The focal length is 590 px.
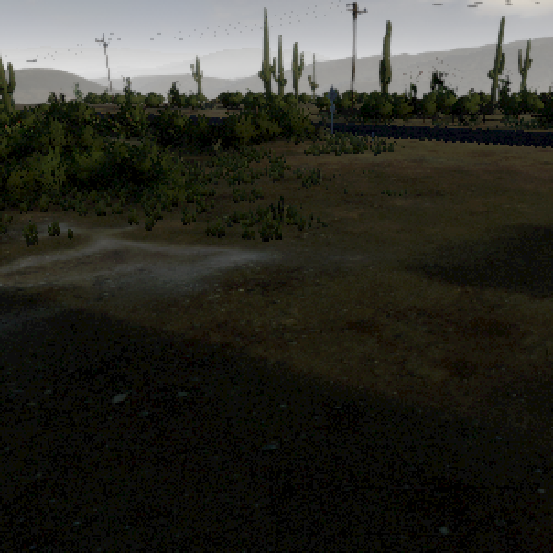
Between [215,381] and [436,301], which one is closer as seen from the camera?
[215,381]

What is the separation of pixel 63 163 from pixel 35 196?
2.09 m

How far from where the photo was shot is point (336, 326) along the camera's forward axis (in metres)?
8.63

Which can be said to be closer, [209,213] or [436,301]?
[436,301]

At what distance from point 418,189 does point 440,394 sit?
14190 mm

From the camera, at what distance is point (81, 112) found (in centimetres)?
4804

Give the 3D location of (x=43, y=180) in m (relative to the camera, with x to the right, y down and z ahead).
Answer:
(-7.87, -3.06, 21.48)

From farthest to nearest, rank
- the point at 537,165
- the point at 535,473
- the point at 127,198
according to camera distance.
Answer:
the point at 537,165
the point at 127,198
the point at 535,473

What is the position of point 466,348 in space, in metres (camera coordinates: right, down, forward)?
(2.54, 0.97, 7.62)

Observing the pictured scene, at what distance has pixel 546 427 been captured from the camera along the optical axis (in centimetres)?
553

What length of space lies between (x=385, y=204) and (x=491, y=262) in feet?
21.7

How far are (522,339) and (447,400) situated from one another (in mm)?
2132

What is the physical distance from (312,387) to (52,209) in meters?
15.0

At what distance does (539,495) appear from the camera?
176 inches

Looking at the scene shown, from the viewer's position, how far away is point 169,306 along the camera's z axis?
9773 millimetres

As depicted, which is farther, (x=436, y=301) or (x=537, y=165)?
(x=537, y=165)

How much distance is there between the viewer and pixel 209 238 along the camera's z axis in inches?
574

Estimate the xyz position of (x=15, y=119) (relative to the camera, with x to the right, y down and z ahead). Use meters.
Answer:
(-16.84, -9.73, 42.01)

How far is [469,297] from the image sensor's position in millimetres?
9412

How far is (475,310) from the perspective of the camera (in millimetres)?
8820

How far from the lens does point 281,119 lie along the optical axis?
32431 millimetres

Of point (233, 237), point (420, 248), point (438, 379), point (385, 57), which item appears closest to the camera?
point (438, 379)

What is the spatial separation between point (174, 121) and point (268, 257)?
1032 inches
